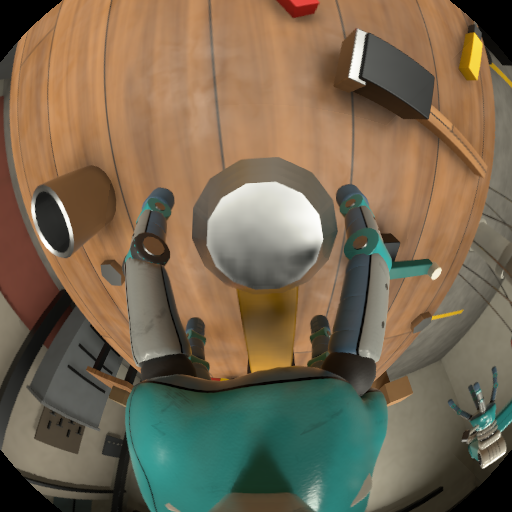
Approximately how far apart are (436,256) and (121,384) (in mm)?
1886

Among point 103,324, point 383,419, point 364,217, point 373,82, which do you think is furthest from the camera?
point 103,324

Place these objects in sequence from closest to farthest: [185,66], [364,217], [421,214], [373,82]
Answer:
[364,217]
[373,82]
[185,66]
[421,214]

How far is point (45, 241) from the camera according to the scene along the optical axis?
14.0 cm

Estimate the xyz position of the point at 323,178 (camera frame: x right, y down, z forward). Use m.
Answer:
(0.073, -0.084, 0.190)

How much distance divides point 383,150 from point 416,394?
18.916ft

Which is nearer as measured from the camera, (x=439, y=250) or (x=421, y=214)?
(x=421, y=214)

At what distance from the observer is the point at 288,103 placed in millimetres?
147

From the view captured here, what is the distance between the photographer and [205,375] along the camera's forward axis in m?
0.09

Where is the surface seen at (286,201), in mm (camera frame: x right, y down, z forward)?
(9, -17, 58)

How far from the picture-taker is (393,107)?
11.4cm

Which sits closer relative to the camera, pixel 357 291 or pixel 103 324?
pixel 357 291

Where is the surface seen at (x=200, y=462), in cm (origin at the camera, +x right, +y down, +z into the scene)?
(-0.9, 3.5, 1.8)

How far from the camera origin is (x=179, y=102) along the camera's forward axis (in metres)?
0.14

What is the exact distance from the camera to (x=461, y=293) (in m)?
1.57

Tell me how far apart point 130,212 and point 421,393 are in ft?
19.77

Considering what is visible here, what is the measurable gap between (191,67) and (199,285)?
285mm

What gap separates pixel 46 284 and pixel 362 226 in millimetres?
3266

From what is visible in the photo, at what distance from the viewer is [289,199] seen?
2.26 inches

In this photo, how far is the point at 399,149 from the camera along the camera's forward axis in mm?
159

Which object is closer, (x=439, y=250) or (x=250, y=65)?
(x=250, y=65)

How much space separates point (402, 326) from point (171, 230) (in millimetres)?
518

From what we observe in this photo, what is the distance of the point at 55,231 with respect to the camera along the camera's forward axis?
0.517ft
